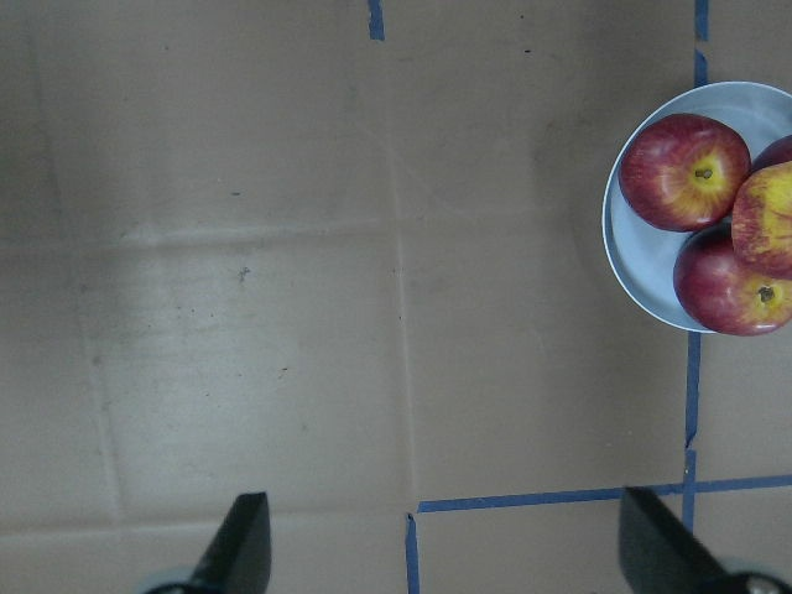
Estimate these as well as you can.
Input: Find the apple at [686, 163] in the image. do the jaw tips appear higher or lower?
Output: The jaw tips are lower in the image.
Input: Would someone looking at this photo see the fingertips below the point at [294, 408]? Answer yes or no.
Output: Yes.
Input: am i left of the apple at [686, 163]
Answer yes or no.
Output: yes
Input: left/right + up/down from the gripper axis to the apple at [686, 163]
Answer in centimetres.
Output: Move 16.9 centimetres to the right and 12.2 centimetres up.
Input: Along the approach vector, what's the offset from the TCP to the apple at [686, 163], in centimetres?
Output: 22.0 centimetres along the approach axis.
